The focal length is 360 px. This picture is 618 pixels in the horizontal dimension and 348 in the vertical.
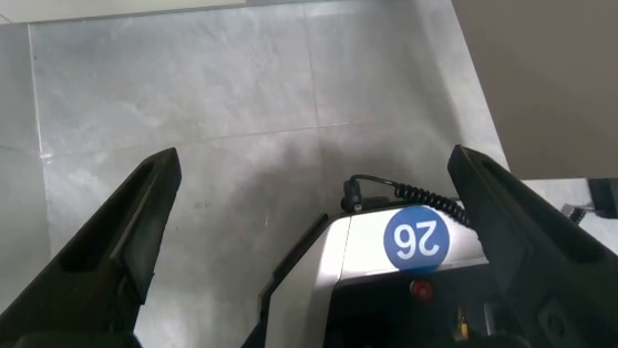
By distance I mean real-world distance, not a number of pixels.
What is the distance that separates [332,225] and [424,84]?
45.0 centimetres

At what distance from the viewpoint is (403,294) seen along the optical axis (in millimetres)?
499

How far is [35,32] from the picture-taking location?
0.655 metres

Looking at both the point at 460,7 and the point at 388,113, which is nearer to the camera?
the point at 460,7

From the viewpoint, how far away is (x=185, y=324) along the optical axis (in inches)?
27.39

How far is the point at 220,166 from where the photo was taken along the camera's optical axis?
27.97 inches

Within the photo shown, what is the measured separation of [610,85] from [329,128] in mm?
442

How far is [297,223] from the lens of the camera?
2.399 feet

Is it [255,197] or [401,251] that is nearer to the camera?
[401,251]

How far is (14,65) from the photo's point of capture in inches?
23.28

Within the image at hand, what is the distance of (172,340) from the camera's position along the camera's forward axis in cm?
69.2

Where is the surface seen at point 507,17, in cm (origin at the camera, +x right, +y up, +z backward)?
(31.4, 24.8, -57.7)

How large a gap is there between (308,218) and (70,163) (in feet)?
1.573

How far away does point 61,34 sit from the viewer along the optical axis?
2.167ft

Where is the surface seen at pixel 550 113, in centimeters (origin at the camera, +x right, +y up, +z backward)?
(35.7, 8.9, -54.0)

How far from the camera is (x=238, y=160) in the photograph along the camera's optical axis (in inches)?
28.20

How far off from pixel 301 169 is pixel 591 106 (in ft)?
1.537

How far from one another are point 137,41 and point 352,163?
494 mm

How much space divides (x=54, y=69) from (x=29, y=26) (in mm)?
91

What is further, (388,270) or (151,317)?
(151,317)

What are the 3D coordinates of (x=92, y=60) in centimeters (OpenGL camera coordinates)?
(-42.2, 22.2, -67.0)
